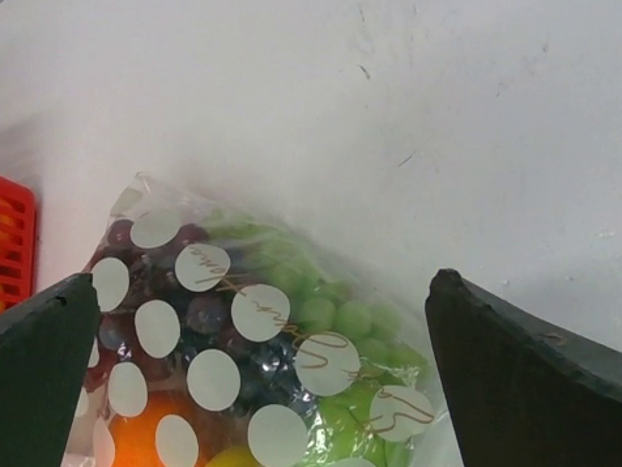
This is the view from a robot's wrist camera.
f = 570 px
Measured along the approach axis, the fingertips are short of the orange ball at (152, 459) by 7 millimeters.
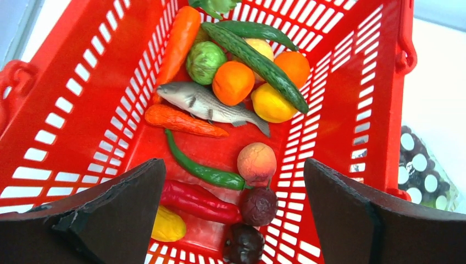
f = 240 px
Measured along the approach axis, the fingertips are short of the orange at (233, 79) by 219 millimeters.
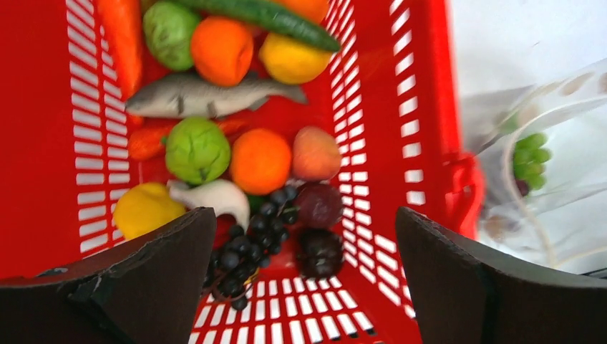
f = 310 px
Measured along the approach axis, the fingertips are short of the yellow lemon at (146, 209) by 96 millimeters.
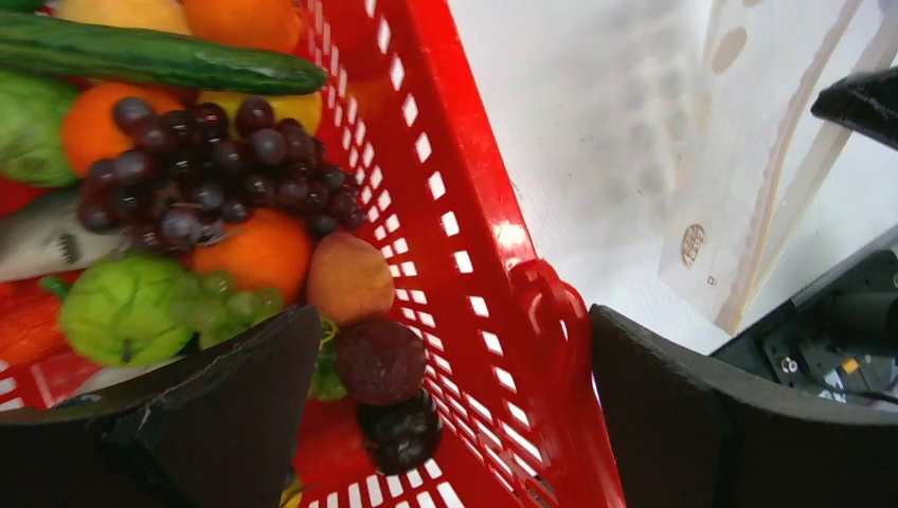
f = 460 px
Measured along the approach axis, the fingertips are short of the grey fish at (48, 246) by 103 millimeters.
